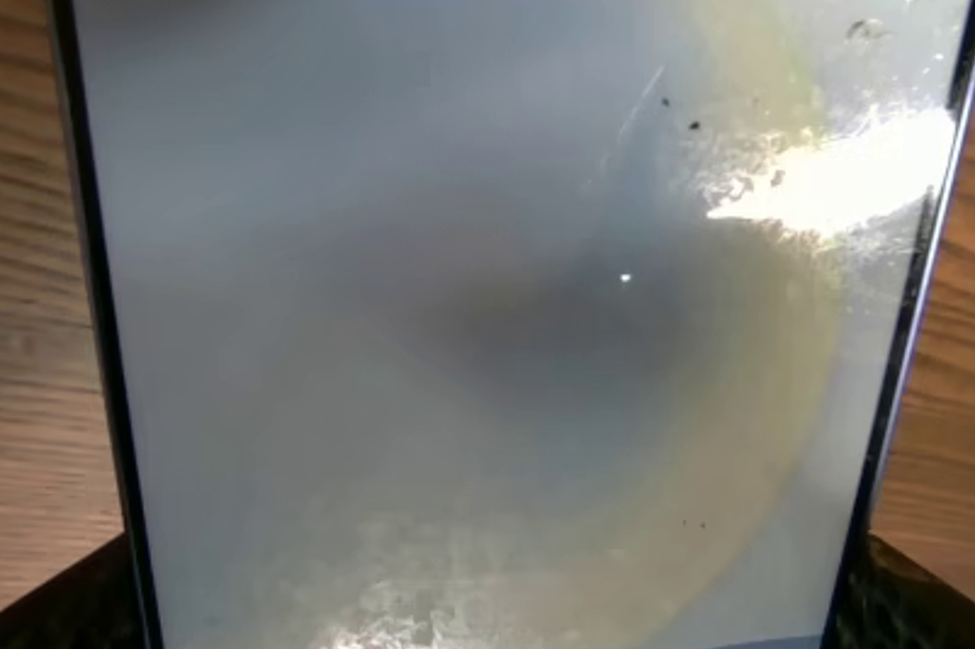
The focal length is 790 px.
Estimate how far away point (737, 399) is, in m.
0.073
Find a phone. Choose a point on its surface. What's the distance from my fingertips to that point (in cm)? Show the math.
Where the fingertips would meet: at (507, 568), depth ~ 9.5 cm
Phone: at (516, 103), depth ~ 6.3 cm
Forward = object depth - fingertip depth = 6.3 - 9.5 = -3.2 cm
Right of the fingertips ~ 0.1 cm
Down from the fingertips ~ -4.8 cm
Total distance = sqrt(forward**2 + right**2 + down**2) = sqrt((-3.2)**2 + 0.1**2 + (-4.8)**2) = 5.8 cm
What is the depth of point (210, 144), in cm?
6.1
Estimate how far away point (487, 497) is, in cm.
7.4
